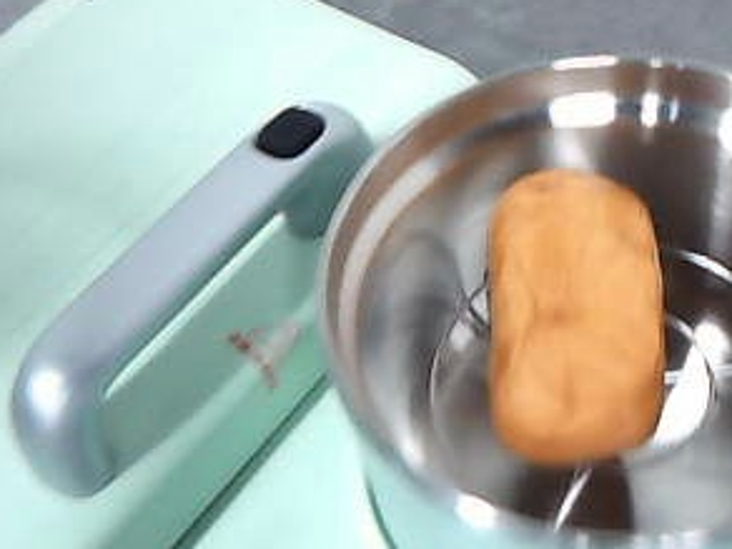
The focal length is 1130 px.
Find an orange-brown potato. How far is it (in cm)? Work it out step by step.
Position in the image: (577, 284)
Endpoints: (492, 318), (660, 318)
Apparent span = 660 - 492 = 168 px
Physical span ≈ 4.4 cm
Distance from the camera = focal length * physical span / apparent span = 1130 * 4.4 / 168 = 29.6 cm
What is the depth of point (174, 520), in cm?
33.5
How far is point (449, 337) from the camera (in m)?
0.326
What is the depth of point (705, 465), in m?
0.320
